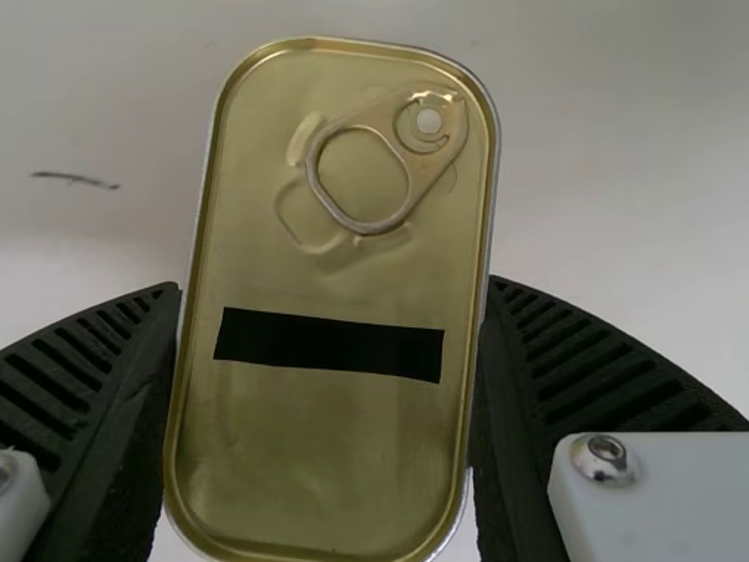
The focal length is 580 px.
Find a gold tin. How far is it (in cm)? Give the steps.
Pixel: (339, 466)
Endpoints: (187, 289), (478, 328)
Size in the image = √((478 - 187)² + (328 - 289)²) = 294 px
True size ≈ 5.8 cm
Distance = focal length × true size / size in the image = 580 × 5.8 / 294 = 11.4 cm
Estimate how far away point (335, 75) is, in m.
0.12
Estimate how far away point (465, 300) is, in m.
0.11
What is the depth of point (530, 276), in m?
0.19
